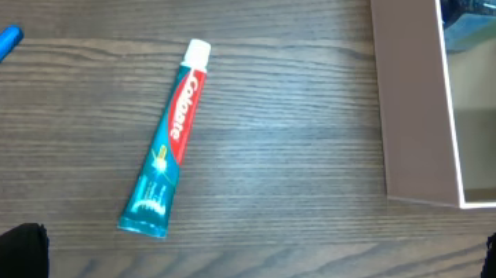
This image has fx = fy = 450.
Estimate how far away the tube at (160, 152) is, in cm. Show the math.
Actual size ≈ 14.0 cm
Edges: (141, 232), (188, 44)
Apparent size = √((188 - 141)² + (232 - 44)²) = 194 px
Distance from the camera = focal length · actual size / apparent size = 450 · 14.0 / 194 = 32.5 cm
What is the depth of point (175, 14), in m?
0.357
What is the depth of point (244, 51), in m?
0.360
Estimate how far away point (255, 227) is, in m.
0.335
